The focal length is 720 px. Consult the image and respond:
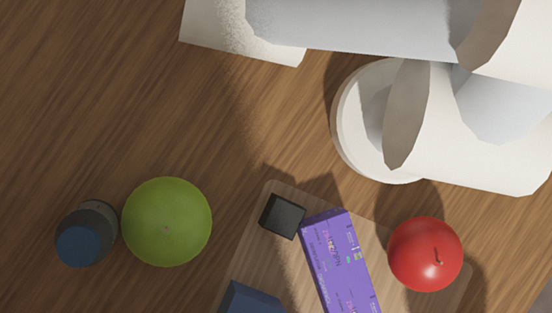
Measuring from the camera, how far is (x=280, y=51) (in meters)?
0.534

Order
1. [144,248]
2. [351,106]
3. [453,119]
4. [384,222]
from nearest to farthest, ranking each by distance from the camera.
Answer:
[453,119]
[144,248]
[351,106]
[384,222]

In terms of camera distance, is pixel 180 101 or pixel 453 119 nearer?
pixel 453 119

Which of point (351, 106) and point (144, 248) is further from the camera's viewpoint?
point (351, 106)

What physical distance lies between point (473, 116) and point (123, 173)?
0.327 metres

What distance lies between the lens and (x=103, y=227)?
551 mm

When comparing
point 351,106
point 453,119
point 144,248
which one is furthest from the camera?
point 351,106

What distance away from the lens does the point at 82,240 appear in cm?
52.3

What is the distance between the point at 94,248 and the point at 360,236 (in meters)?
0.258

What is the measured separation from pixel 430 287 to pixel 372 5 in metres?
0.294

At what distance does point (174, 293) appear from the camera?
0.651 meters

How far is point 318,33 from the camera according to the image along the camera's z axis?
18.76 inches

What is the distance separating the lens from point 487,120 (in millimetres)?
433

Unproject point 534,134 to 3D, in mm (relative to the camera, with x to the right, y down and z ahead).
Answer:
(162, -14, 453)

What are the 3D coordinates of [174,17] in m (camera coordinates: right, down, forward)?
(-0.089, -0.123, 0.638)

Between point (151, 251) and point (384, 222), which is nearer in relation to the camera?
point (151, 251)

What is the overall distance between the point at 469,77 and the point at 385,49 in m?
0.057

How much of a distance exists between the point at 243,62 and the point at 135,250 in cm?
19.1

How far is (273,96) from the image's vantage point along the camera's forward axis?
654 mm

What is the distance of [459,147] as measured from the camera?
17.77 inches

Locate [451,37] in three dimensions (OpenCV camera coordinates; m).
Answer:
(0.099, -0.067, 0.408)

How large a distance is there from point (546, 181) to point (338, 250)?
0.735 ft

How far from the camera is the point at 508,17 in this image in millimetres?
353
